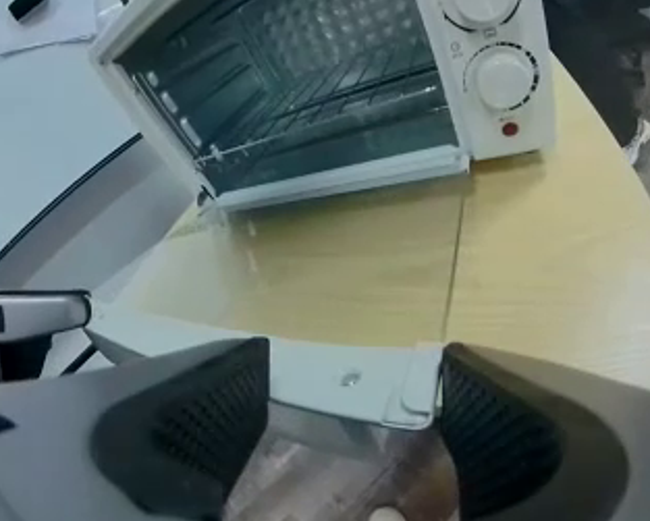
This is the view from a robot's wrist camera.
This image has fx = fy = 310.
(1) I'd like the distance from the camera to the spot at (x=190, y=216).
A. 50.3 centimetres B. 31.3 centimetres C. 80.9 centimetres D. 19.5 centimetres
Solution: A
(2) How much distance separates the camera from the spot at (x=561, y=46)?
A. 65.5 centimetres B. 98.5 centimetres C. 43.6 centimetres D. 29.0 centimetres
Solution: B
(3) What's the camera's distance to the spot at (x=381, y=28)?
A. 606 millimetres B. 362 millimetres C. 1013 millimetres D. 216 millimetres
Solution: B
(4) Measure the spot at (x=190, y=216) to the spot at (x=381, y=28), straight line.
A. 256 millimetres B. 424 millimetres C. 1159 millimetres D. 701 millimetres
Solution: B
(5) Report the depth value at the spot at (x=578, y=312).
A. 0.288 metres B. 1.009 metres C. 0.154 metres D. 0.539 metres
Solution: C
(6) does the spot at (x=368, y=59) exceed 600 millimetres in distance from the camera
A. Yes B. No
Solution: B
